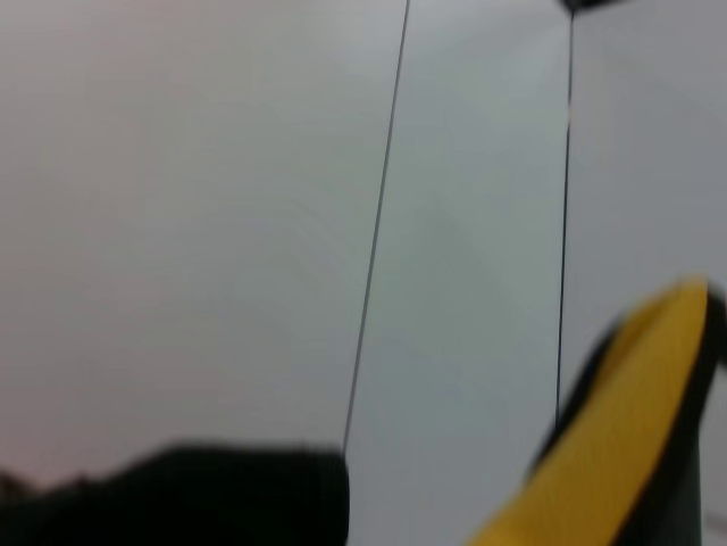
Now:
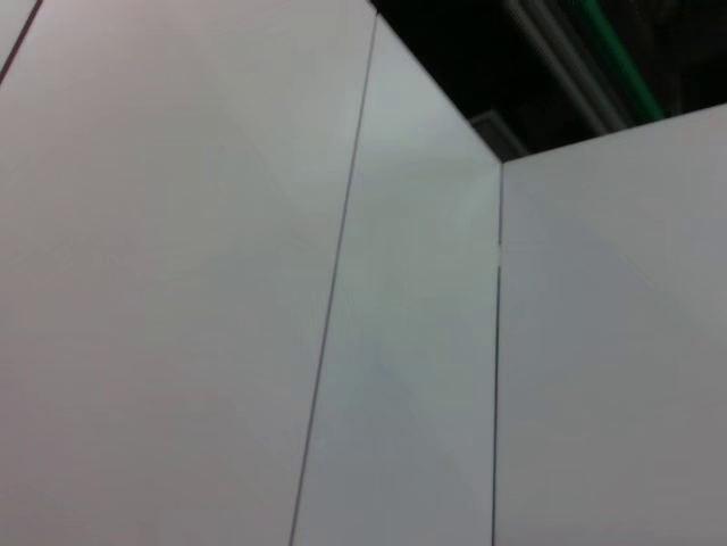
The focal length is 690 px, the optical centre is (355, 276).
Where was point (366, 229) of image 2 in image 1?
[427, 48]
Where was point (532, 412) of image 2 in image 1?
[602, 251]
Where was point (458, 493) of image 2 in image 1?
[521, 330]
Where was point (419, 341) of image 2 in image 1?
[484, 175]
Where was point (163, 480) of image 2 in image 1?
[220, 296]
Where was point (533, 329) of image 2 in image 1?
[607, 165]
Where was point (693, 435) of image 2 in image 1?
out of view
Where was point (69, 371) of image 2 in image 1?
[115, 179]
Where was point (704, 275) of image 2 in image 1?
out of view
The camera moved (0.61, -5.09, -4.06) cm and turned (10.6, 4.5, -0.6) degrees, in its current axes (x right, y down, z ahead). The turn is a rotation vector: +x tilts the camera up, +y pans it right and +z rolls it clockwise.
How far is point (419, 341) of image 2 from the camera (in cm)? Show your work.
In image 1: (484, 175)
Lens distortion: small
Without the rotation = (484, 175) rotated by (-10.6, -4.5, 0.6) degrees = (428, 305)
Disparity in y = 305 - 341 = -36 px
Pixels from centre = 305 - 276 = 29 px
Depth = (focal length * move down - pixels from centre * move ahead) / disparity = (690 * (-5.09) - 29 * (-4.06)) / (-36) = (-3512.1 - (-117.74)) / (-36) = -3394.36 / (-36) = 94.3 cm
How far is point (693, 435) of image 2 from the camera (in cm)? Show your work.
In image 1: out of view, so can't triangulate
Depth ≈ 90.8 cm
